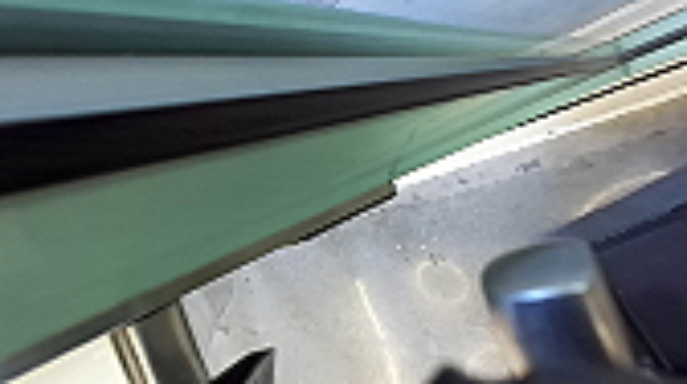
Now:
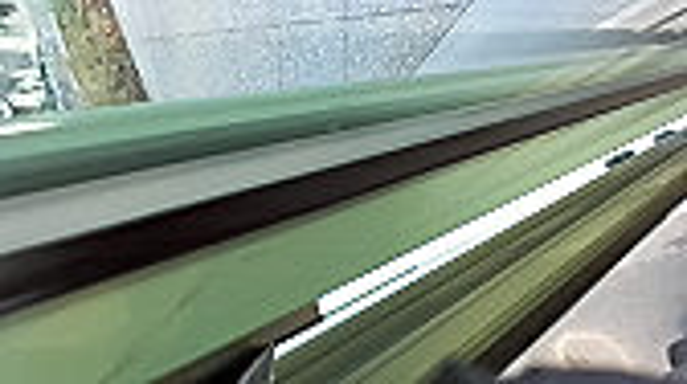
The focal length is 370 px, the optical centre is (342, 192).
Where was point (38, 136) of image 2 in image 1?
out of view
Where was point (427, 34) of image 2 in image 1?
out of view
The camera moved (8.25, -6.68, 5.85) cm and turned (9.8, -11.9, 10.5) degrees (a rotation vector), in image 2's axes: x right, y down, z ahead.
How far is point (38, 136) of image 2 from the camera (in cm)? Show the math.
Match in image 1: out of view, so can't triangulate
Depth by eye ≈ 16.3 cm
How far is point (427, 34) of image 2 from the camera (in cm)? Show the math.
Match in image 1: out of view, so can't triangulate
Depth by eye ≈ 110.7 cm
